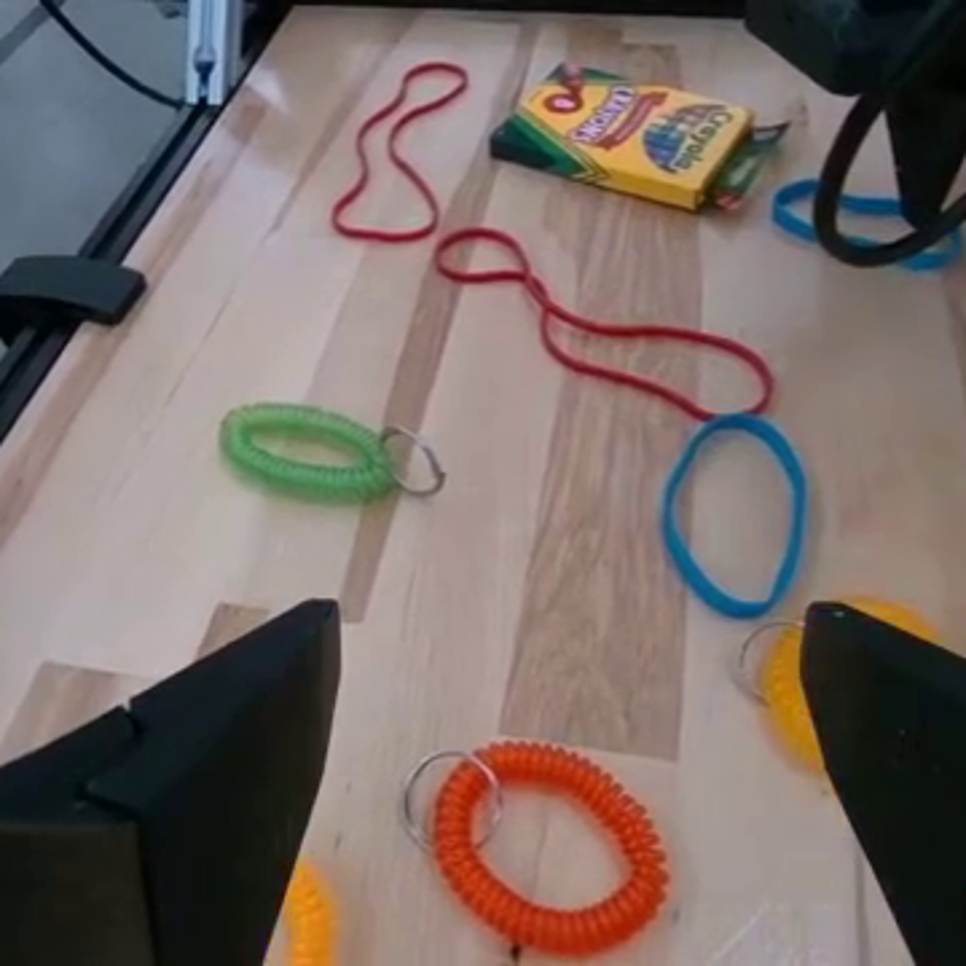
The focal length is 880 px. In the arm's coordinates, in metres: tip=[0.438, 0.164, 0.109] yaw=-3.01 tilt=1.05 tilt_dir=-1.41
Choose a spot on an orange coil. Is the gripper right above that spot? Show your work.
Orange coil: pixel (605, 921)
Spot straight below the gripper: (564, 897)
Error right in the image ≈ 0.008 m
Error up in the image ≈ -0.006 m
Image right, in the arm's axes = (cos(yaw), sin(yaw)) = (cos(-3.01), sin(-3.01)) = (-0.991, -0.131)
Image up, in the arm's axes = (-sin(yaw), cos(yaw)) = (0.131, -0.991)
Move = error right × image right + error up × image up = 0.008 × (-0.991, -0.131) + (-0.006) × (0.131, -0.991) = (-0.009, 0.005) m
New position = tip + move = (0.438, 0.164) + (-0.009, 0.005) = (0.429, 0.169) m
Length of the move = √((-0.009)² + 0.005²) = 0.010 m
Lined up (within 0.02 m)? 0.010 < 0.02, so yes
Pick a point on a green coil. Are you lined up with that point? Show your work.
Green coil: pixel (342, 484)
Spot straight below the gripper: (564, 897)
Error right in the image ≈ -0.064 m
Error up in the image ≈ 0.119 m
Image right, in the arm's axes = (cos(yaw), sin(yaw)) = (cos(-3.01), sin(-3.01)) = (-0.991, -0.131)
Image up, in the arm's axes = (-sin(yaw), cos(yaw)) = (0.131, -0.991)
Move = error right × image right + error up × image up = -0.064 × (-0.991, -0.131) + 0.119 × (0.131, -0.991) = (0.079, -0.110) m
New position = tip + move = (0.438, 0.164) + (0.079, -0.110) = (0.517, 0.054) m
Length of the move = √(0.079² + (-0.110)²) = 0.135 m
Lined up (within 0.02 m)? 0.135 ≥ 0.02, so no
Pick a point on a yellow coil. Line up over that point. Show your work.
Yellow coil: pixel (776, 701)
Spot straight below the gripper: (564, 897)
Error right in the image ≈ 0.056 m
Error up in the image ≈ 0.045 m
Image right, in the arm's axes = (cos(yaw), sin(yaw)) = (cos(-3.01), sin(-3.01)) = (-0.991, -0.131)
Image up, in the arm's axes = (-sin(yaw), cos(yaw)) = (0.131, -0.991)
Move = error right × image right + error up × image up = 0.056 × (-0.991, -0.131) + 0.045 × (0.131, -0.991) = (-0.050, -0.052) m
New position = tip + move = (0.438, 0.164) + (-0.050, -0.052) = (0.388, 0.112) m
Length of the move = √((-0.050)² + (-0.052)²) = 0.072 m
Already lined up (within 0.02 m)? 0.072 ≥ 0.02, so no
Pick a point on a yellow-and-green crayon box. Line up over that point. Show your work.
Yellow-and-green crayon box: pixel (639, 138)
Spot straight below the gripper: (564, 897)
Error right in the image ≈ 0.048 m
Error up in the image ≈ 0.293 m
Image right, in the arm's axes = (cos(yaw), sin(yaw)) = (cos(-3.01), sin(-3.01)) = (-0.991, -0.131)
Image up, in the arm's axes = (-sin(yaw), cos(yaw)) = (0.131, -0.991)
Move = error right × image right + error up × image up = 0.048 × (-0.991, -0.131) + 0.293 × (0.131, -0.991) = (-0.009, -0.297) m
New position = tip + move = (0.438, 0.164) + (-0.009, -0.297) = (0.429, -0.133) m
Length of the move = √((-0.009)² + (-0.297)²) = 0.297 m
Already lined up (within 0.02 m)? 0.297 ≥ 0.02, so no
